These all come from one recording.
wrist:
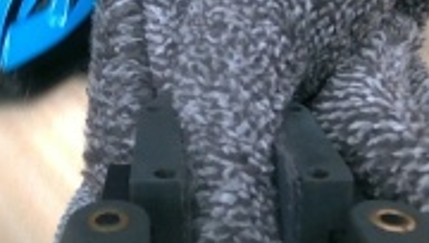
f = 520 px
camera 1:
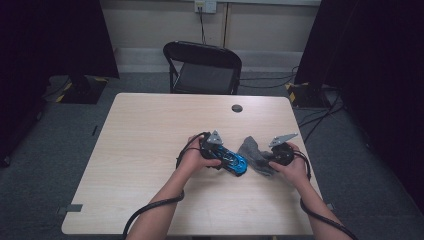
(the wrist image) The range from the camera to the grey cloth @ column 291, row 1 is 7.8 cm.
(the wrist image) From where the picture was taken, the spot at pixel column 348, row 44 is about 8.7 cm away.
